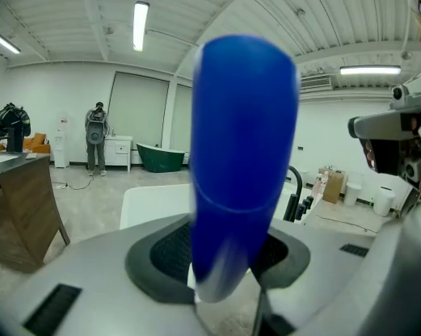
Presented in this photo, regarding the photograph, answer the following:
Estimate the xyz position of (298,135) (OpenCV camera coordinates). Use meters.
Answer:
(2.643, -0.934, 3.074)

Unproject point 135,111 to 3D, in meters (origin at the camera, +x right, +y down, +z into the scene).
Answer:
(-2.013, -1.464, 2.779)

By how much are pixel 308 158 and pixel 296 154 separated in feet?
1.320

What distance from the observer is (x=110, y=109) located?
2410mm

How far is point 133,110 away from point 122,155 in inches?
50.83

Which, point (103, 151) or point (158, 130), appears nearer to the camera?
point (103, 151)

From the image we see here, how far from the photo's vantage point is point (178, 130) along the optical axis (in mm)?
3532

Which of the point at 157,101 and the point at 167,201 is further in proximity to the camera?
the point at 157,101

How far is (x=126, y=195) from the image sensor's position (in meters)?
0.640

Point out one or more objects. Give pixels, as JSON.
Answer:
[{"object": "bottle", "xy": [241, 159]}]

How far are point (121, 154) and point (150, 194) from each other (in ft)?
7.806

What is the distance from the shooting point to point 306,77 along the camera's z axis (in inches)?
75.53

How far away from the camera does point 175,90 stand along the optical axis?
10.023 feet

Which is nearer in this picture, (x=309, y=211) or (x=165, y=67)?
(x=309, y=211)

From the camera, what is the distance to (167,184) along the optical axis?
2316 mm

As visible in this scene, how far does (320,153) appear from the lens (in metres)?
2.556

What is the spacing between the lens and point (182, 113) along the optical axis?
3429 mm

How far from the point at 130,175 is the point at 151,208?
2241 millimetres
